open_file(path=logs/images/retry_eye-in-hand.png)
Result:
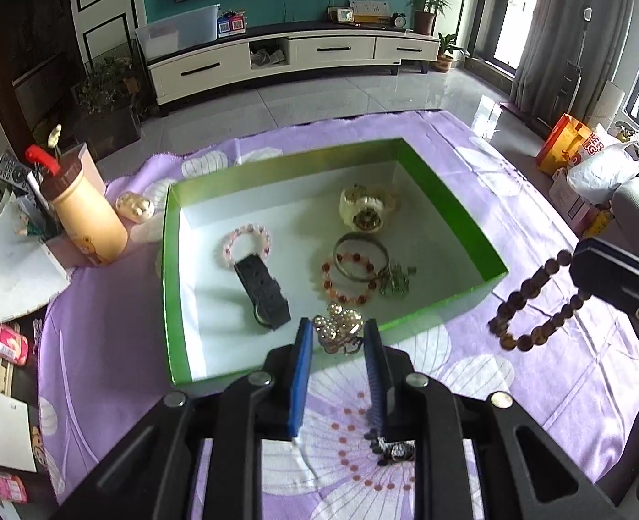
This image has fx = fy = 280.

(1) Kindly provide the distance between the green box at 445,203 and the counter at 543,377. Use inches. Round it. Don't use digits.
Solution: nine inches
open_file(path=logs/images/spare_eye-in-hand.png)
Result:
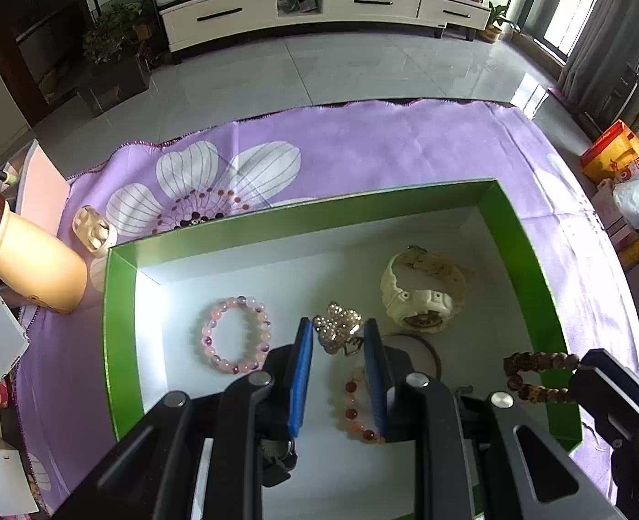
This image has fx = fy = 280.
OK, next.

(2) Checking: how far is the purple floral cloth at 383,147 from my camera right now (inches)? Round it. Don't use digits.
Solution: eleven inches
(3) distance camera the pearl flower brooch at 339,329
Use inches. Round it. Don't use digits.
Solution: five inches
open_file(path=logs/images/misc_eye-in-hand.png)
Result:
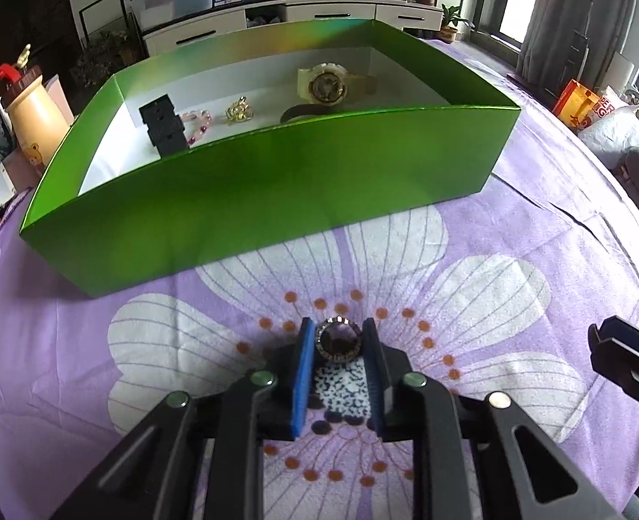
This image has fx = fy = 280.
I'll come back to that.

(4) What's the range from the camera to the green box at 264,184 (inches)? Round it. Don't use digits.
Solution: five inches
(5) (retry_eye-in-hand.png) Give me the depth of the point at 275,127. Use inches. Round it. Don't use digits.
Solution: fifty inches
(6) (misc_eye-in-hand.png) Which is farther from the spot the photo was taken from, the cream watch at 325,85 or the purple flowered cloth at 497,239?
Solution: the cream watch
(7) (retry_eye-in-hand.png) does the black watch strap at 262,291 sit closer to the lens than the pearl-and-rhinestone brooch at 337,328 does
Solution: no
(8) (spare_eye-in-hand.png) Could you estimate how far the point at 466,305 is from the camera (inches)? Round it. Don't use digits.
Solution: eight inches
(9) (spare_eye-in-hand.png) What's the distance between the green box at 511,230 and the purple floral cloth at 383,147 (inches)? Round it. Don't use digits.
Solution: six inches
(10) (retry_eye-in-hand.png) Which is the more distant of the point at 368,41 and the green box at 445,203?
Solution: the point at 368,41
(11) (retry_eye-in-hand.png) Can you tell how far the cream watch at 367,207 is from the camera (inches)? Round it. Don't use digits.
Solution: eleven inches
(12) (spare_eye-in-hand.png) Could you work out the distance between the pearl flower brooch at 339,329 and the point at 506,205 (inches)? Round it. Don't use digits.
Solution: six inches
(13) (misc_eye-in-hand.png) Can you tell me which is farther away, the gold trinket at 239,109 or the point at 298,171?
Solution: the gold trinket at 239,109
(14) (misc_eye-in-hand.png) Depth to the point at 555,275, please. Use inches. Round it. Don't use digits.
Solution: six inches
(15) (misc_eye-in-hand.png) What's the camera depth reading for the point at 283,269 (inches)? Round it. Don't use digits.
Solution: six inches
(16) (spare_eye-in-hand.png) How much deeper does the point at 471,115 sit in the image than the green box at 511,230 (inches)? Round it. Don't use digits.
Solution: six inches
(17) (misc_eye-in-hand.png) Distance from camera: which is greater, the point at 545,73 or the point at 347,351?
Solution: the point at 545,73
